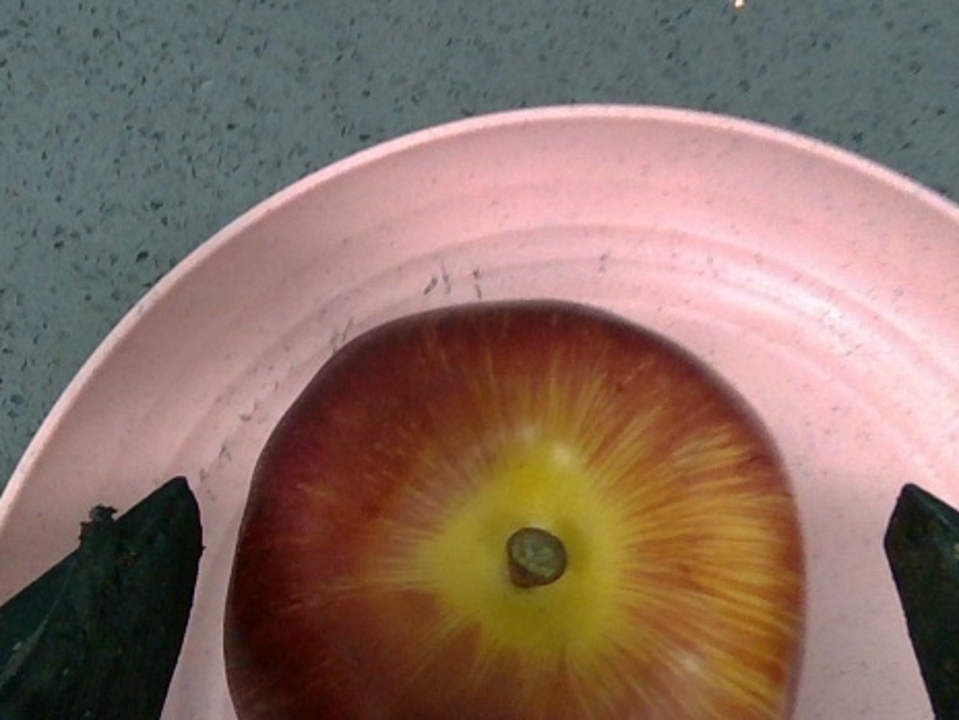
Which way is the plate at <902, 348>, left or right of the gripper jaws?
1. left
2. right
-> 2
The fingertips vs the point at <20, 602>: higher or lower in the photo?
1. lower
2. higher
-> 2
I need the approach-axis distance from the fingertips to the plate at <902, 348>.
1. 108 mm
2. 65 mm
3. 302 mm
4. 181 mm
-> 2
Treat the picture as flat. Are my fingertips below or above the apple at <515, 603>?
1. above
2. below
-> 1
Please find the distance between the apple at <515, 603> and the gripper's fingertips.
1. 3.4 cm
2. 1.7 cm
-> 2
